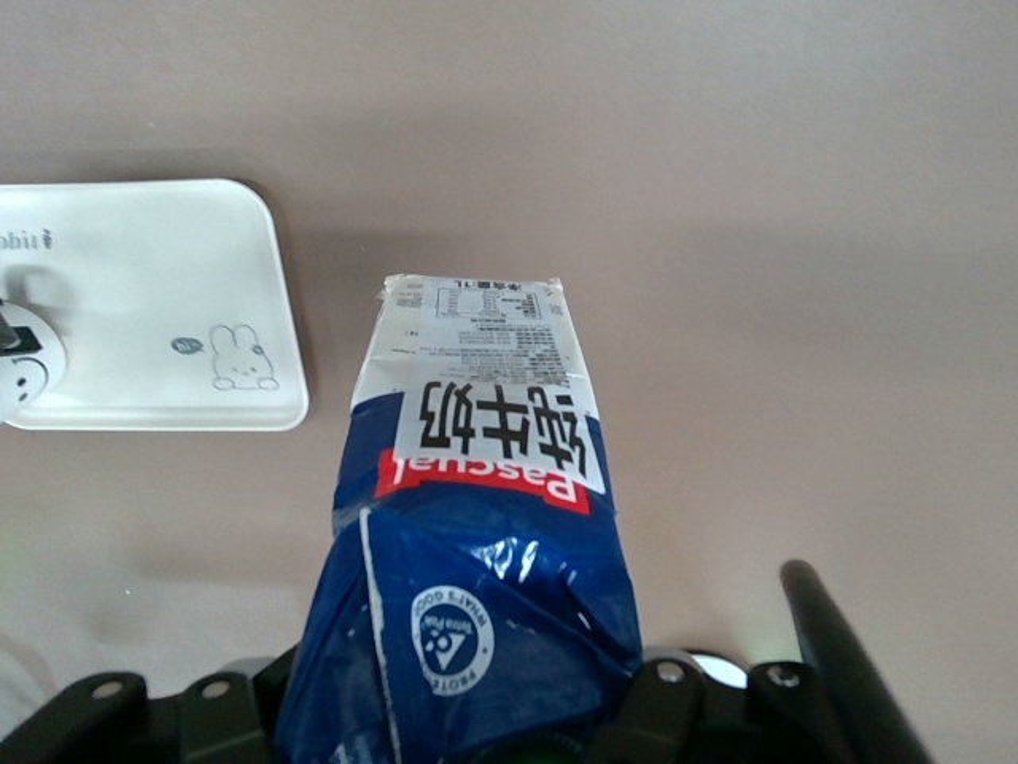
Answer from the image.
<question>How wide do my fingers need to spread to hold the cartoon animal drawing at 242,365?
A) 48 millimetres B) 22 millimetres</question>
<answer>A</answer>
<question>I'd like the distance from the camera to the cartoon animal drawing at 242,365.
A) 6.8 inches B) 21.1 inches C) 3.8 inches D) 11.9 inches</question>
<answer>B</answer>
